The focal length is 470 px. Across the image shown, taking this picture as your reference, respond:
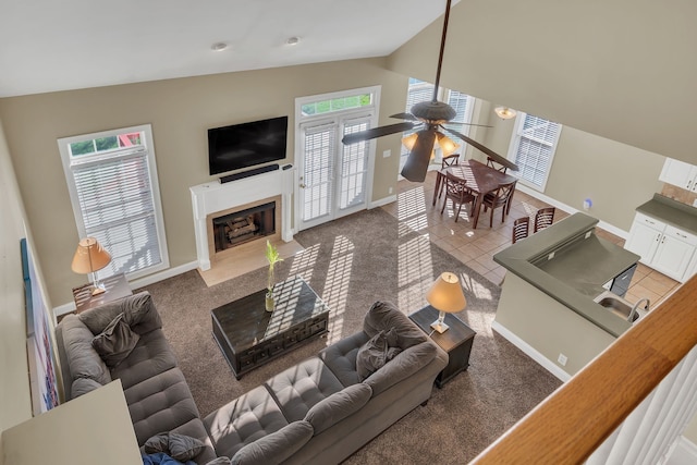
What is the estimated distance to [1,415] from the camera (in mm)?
1691

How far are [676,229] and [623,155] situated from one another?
1.59 metres

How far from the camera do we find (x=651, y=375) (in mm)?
798

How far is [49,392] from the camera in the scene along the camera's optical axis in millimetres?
3080

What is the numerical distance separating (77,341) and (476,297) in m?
4.85

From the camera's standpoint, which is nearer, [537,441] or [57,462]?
[537,441]

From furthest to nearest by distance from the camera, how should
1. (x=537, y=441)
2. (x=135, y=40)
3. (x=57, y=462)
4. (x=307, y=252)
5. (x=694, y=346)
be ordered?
(x=307, y=252) → (x=135, y=40) → (x=57, y=462) → (x=694, y=346) → (x=537, y=441)

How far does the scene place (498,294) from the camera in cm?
670

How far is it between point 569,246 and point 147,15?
5.21 meters

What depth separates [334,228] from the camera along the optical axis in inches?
319

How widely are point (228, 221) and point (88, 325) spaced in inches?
101

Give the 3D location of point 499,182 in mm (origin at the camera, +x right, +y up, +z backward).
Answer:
(2643, 878, -8281)

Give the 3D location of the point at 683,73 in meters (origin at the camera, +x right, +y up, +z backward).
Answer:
(2.88, 1.37, -4.06)

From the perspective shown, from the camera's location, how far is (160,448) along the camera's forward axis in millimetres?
3578

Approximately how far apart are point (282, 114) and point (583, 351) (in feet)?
15.8

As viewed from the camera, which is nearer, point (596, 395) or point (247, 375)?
point (596, 395)

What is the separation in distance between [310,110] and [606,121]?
4014 millimetres

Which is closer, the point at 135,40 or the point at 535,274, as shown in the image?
the point at 135,40

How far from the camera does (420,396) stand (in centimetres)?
480

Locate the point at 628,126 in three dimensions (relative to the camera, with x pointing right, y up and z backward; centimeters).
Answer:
(269, 101, -454)

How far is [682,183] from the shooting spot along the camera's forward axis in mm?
7051

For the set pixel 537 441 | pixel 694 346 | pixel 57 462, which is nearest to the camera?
pixel 537 441

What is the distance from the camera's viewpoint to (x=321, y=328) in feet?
18.8
